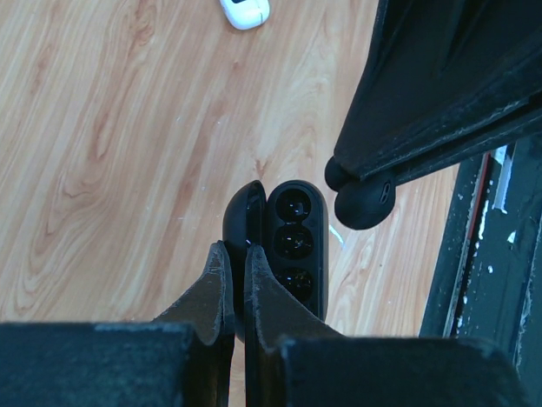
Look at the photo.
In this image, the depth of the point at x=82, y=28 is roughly 369 mm.
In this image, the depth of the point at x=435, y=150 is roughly 97 mm.
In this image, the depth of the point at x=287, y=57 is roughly 402 mm.
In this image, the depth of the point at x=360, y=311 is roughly 378 mm.
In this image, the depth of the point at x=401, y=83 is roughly 94 mm.
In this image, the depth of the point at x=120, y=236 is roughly 348 mm.
